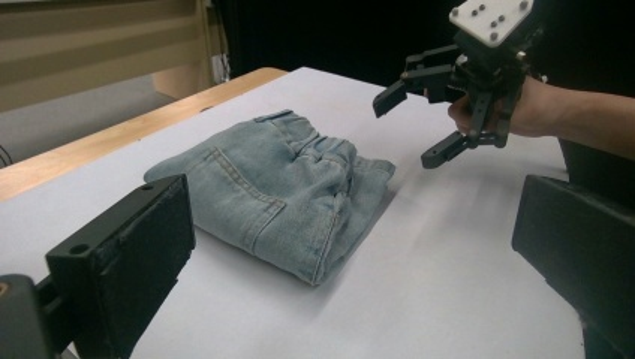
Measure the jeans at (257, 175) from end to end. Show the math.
Physical size ≈ 17.6 cm
Edges: (198, 144), (363, 231)
Apparent size = √((363 - 198)² + (231 - 144)²) = 187 px
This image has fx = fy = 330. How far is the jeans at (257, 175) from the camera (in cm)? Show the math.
Depth = focal length × physical size / apparent size = 330 × 17.6 / 187 = 31.1 cm
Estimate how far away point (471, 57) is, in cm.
28.2
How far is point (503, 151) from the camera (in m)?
0.447
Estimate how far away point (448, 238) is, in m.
0.312
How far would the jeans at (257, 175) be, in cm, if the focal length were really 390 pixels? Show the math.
Depth = focal length × physical size / apparent size = 390 × 17.6 / 187 = 36.7 cm
